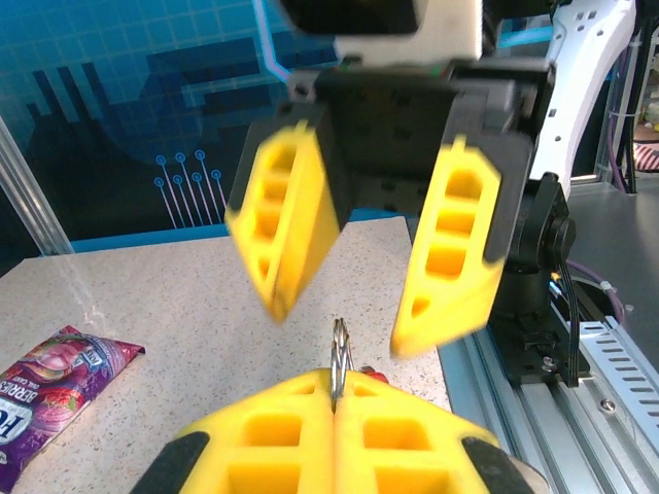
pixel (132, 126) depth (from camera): 678 millimeters.
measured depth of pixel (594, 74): 350 millimeters.
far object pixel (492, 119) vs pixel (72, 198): Pixel (72, 198).
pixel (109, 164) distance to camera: 716 millimeters.
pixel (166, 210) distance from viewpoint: 757 millimeters.
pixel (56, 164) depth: 721 millimeters.
